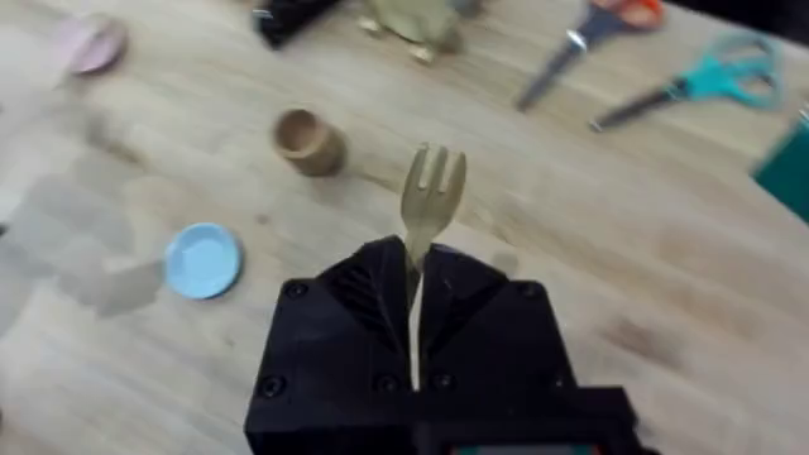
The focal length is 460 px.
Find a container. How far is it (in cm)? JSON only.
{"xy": [307, 140], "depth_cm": 47.9}
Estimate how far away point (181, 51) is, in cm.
54.6
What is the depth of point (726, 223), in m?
0.45
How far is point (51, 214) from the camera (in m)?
0.52
